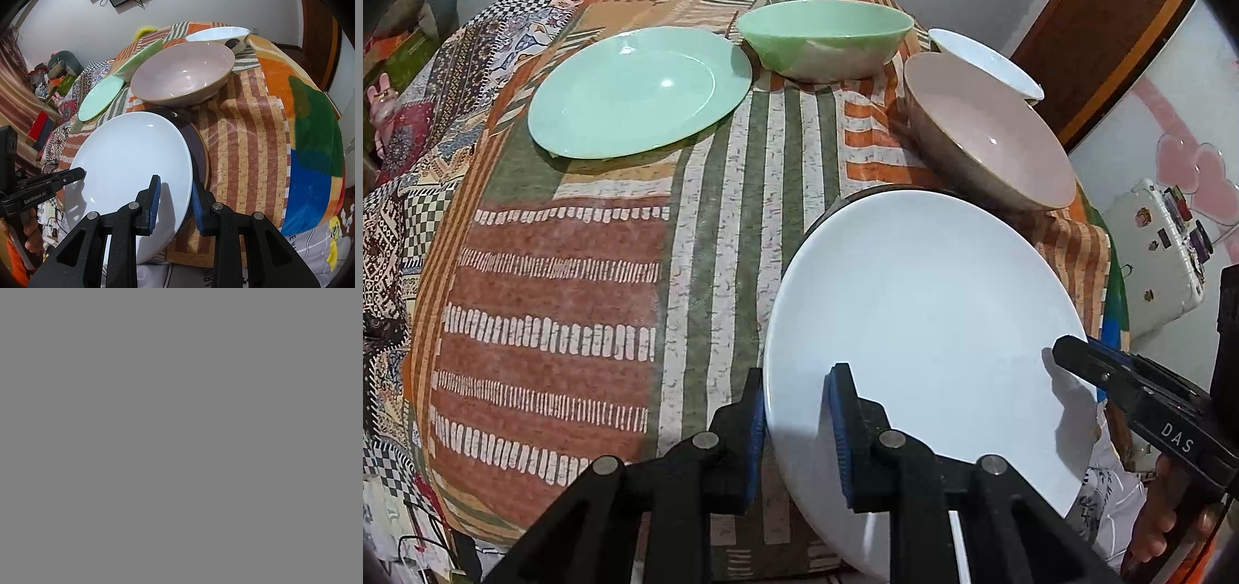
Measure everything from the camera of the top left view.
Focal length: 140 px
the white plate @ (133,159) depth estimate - 14.5 centimeters
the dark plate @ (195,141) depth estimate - 14.6 centimeters
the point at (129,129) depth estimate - 15.4 centimeters
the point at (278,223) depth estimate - 9.1 centimeters
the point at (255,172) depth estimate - 12.6 centimeters
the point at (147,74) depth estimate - 20.4 centimeters
